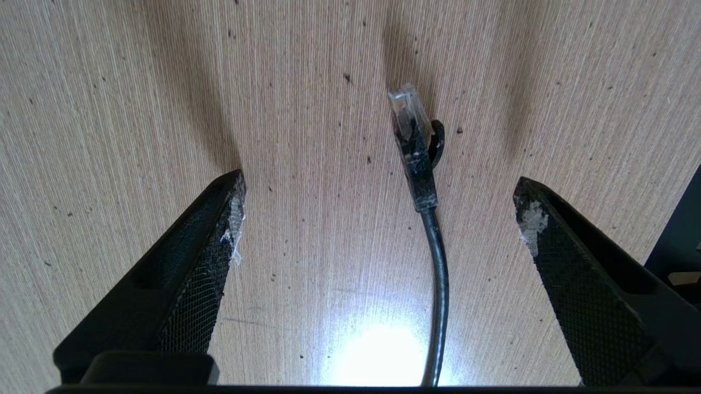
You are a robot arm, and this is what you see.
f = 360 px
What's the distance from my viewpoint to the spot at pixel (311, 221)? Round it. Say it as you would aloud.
Fourteen centimetres
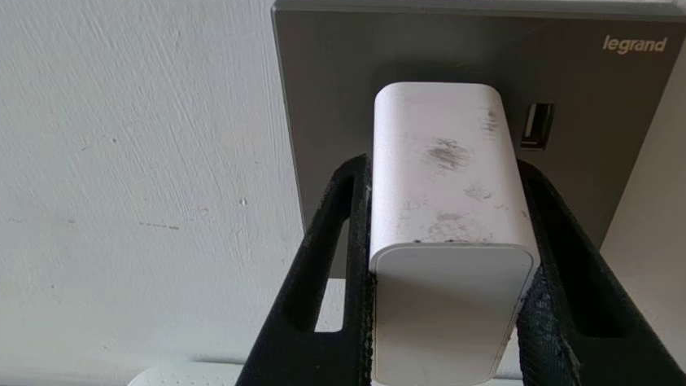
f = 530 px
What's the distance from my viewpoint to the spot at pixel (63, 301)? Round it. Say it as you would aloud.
Twenty-one centimetres
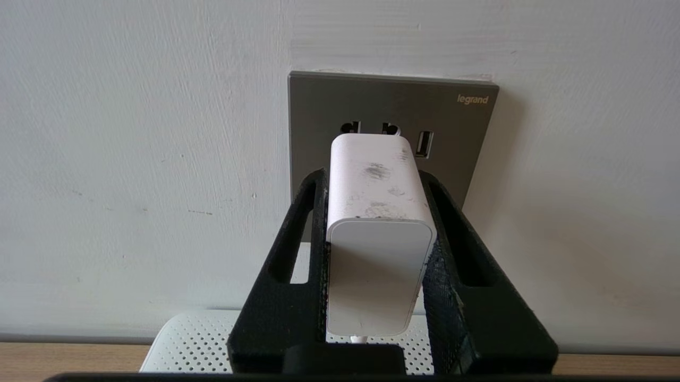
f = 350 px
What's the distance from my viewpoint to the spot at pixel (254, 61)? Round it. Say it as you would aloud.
Fourteen centimetres
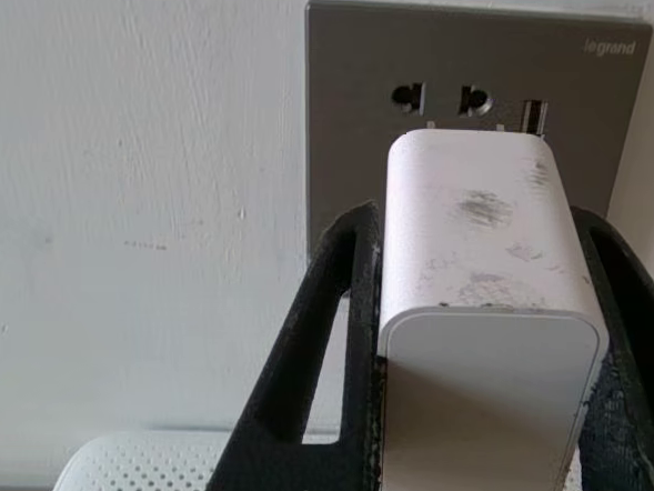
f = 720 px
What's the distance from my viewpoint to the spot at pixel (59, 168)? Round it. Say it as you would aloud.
Twenty-one centimetres
